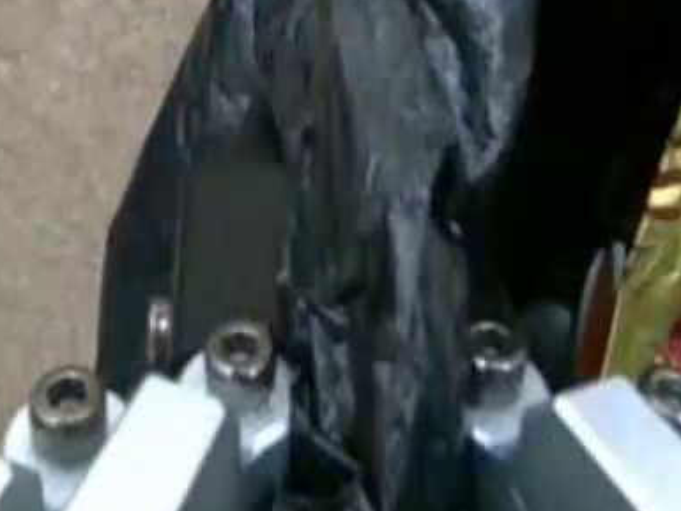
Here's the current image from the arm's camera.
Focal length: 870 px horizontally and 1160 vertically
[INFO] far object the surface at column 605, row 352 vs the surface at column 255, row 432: the surface at column 605, row 352
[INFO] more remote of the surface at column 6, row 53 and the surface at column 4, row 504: the surface at column 6, row 53
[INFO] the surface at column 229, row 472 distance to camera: 89 mm
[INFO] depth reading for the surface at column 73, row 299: 464 mm
